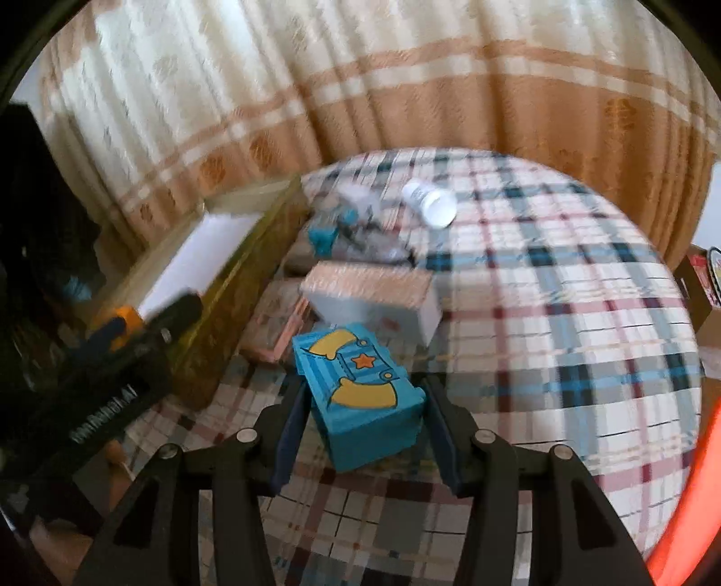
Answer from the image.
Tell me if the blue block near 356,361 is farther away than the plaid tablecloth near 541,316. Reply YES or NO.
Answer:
NO
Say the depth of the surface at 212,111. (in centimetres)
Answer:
47.8 cm
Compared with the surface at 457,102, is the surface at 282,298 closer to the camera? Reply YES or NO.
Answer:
YES
